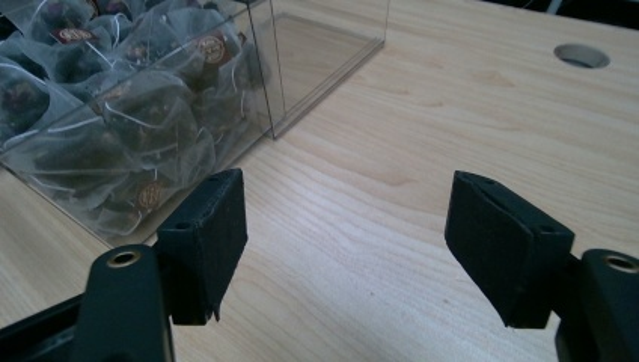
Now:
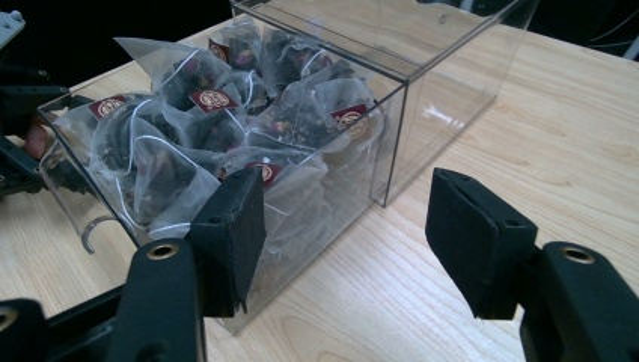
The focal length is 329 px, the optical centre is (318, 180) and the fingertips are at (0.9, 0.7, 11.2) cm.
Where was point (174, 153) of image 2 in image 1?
[33, 80]
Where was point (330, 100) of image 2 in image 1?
[185, 26]
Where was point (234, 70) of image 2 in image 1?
[102, 14]
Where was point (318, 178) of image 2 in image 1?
[179, 96]
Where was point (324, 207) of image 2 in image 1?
[202, 134]
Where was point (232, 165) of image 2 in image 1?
[99, 93]
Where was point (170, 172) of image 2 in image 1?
[30, 98]
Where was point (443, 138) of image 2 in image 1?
[333, 79]
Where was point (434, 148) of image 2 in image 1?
[324, 88]
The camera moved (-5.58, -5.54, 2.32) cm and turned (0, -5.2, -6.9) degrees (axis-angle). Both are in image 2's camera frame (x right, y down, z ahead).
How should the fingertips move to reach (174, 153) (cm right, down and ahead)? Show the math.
Match in image 1: (33, 80)
Lens distortion: small
With the camera's turn undone = (33, 80) rotated by (0, 5.2, 6.9) degrees = (94, 57)
Disparity in y = 57 - 153 = -96 px
Pixels from centre = 57 - 180 = -123 px
Depth = (focal length * move down - pixels from centre * move ahead) / disparity = (329 * (-5.54) - (-123) * 2.32) / (-96) = (-1822.66 - (-285.36)) / (-96) = -1537.3 / (-96) = 16.0 cm
Right of the camera = (x - centre x) * depth / focal length = (174 - 318) * 16.0 / 329 = -7.0 cm
Down from the camera = (y - centre y) * depth / focal length = (153 - 180) * 16.0 / 329 = -1.3 cm
Offset = (right, down, depth) - fingertips = (-7.0, -1.3, 16.0) - (0.9, 0.7, 11.2) = (-7.9, -2.0, 4.8) cm
Between the fingers? no
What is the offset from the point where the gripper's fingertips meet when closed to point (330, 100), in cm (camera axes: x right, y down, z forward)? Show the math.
Match in image 1: (185, 26)
Lens distortion: small
With the camera's turn undone = (185, 26) rotated by (0, 5.2, 6.9) degrees = (237, 18)
Disparity in x = 237 - 330 = -93 px
Pixels from centre = 237 - 318 = -81 px
Depth = (focal length * move right - pixels from centre * move ahead) / disparity = (329 * (-5.58) - (-81) * 2.32) / (-93) = (-1835.82 - (-187.92)) / (-93) = -1647.9 / (-93) = 17.7 cm
Right of the camera = (x - centre x) * depth / focal length = (330 - 318) * 17.7 / 329 = 0.6 cm
Down from the camera = (y - centre y) * depth / focal length = (100 - 180) * 17.7 / 329 = -4.3 cm
Offset = (right, down, depth) - fingertips = (0.6, -4.3, 17.7) - (0.9, 0.7, 11.2) = (-0.3, -5.0, 6.5) cm
Between the fingers? no
